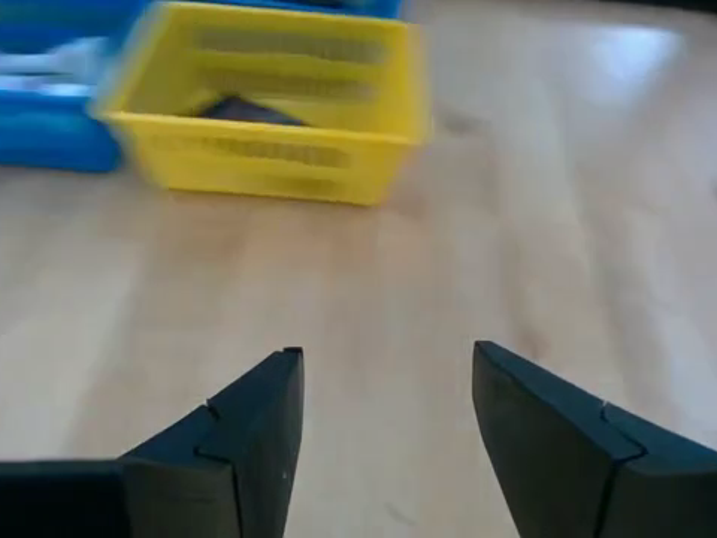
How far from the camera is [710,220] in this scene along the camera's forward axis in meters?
0.293

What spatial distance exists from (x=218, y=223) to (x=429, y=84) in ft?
0.632

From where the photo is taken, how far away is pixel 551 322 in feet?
0.784

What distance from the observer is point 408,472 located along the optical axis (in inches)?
7.49

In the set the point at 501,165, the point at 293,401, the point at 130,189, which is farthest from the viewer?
the point at 501,165

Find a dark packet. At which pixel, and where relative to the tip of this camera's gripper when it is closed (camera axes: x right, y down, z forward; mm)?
(244, 109), offset (-78, -121, 194)

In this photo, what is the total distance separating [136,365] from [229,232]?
8.3cm

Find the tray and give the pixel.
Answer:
[262,142]

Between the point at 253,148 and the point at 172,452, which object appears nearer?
the point at 172,452

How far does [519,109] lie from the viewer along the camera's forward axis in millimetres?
344

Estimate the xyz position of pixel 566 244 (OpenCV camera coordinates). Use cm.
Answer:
(11.4, -1.4, 27.1)

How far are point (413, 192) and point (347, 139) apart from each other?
71mm

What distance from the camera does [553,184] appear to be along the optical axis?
300mm

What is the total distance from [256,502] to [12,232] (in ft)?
0.803

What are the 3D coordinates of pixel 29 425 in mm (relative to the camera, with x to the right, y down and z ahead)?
(-132, 63, 187)

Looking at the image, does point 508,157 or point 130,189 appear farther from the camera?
point 508,157

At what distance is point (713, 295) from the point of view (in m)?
0.259

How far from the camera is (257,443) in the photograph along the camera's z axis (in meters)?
0.068

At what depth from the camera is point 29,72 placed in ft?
0.933
